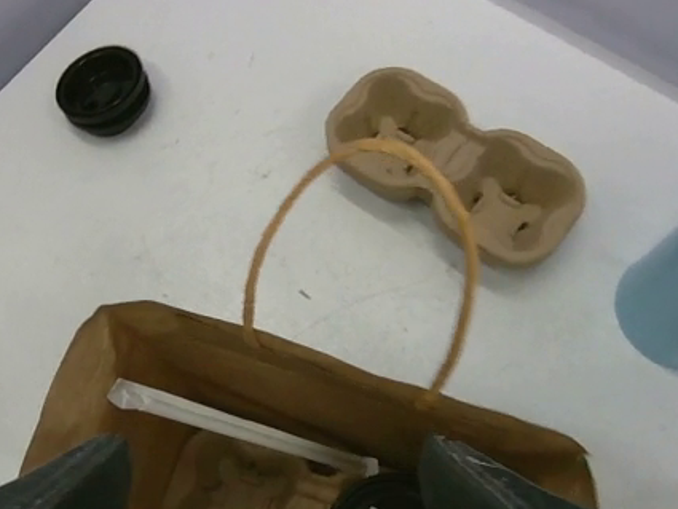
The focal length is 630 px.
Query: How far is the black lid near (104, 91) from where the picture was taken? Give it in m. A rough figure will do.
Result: Close to 0.61 meters.
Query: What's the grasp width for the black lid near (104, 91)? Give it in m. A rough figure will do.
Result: I'd put it at 0.08 meters.
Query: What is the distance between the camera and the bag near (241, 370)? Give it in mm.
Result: Roughly 317 millimeters from the viewpoint.
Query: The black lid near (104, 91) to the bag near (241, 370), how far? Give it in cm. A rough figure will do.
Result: They're about 42 centimeters apart.
